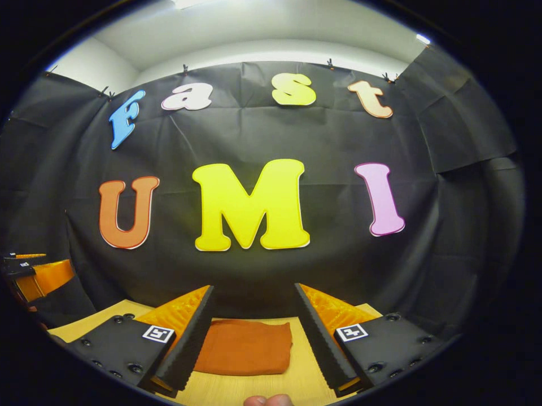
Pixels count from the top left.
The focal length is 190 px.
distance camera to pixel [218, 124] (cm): 61.7
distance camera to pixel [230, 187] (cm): 56.6
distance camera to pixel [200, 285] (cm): 53.4
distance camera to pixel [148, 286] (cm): 51.4
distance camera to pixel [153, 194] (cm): 53.8
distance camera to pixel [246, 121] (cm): 63.6
